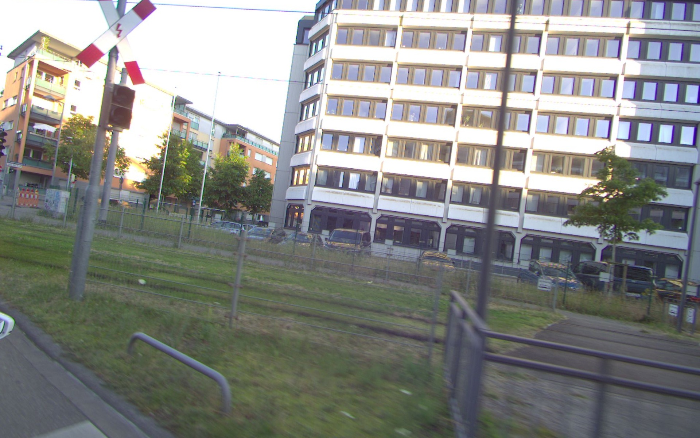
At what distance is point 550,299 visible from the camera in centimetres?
1285

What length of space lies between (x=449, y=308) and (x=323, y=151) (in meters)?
25.7

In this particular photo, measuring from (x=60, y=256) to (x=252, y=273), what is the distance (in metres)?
4.33

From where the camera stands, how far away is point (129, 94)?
4.95m

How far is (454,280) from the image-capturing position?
1352 centimetres

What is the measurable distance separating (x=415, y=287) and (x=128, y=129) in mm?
9167

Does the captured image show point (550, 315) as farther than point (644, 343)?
Yes

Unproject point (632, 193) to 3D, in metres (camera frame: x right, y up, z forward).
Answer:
(9.93, 1.18, 12.73)

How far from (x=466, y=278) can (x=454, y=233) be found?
17426 millimetres

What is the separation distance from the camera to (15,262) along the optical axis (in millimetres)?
6760

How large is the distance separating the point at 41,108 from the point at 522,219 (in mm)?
49300

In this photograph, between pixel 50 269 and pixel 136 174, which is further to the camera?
pixel 136 174

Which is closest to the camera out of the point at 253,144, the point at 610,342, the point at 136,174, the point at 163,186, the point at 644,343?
the point at 610,342

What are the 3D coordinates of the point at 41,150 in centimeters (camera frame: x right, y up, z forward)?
(-3519, 853, 4087)

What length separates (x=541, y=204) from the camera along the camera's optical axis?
29.3 meters

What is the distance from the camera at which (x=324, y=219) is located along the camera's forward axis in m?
32.5

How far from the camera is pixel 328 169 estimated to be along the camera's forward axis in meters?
32.6

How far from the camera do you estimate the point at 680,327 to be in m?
10.8

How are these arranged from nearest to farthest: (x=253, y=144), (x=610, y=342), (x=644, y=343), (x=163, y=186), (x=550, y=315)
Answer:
(x=610, y=342), (x=644, y=343), (x=550, y=315), (x=163, y=186), (x=253, y=144)

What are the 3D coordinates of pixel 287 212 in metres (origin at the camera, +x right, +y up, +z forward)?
(-6.52, 1.56, 36.27)

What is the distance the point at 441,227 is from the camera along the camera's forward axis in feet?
100

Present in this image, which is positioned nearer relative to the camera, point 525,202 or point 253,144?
point 525,202

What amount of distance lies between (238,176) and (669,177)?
36697 millimetres
